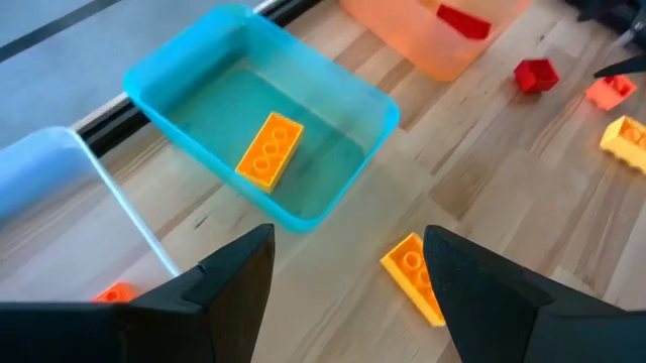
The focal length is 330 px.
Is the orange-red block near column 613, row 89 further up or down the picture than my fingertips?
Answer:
up
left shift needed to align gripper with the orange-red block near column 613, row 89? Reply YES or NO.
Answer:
NO
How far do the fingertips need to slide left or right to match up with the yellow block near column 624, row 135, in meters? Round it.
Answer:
0.30 m to the right
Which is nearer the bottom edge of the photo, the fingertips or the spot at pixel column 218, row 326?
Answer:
the spot at pixel column 218, row 326
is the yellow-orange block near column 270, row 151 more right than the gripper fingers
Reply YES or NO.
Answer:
NO
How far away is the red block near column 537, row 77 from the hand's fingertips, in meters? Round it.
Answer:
0.35 m
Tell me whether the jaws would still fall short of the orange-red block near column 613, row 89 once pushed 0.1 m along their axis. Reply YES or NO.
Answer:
YES
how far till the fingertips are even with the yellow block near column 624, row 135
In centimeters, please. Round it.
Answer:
23 cm
